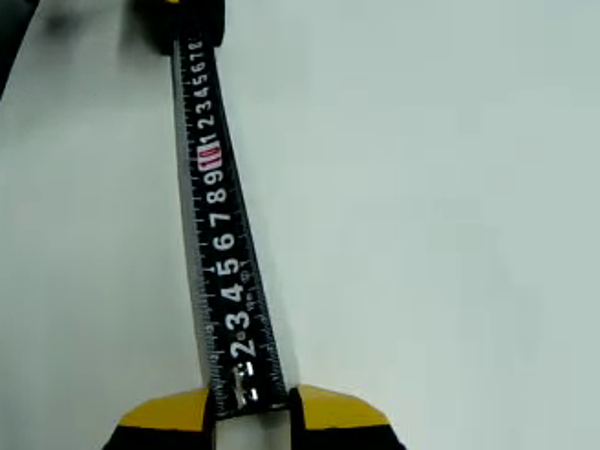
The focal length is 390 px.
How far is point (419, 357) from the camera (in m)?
0.129
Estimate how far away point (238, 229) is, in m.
0.145
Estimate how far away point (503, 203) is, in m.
0.157
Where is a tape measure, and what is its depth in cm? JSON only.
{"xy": [233, 321], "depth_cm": 12.7}
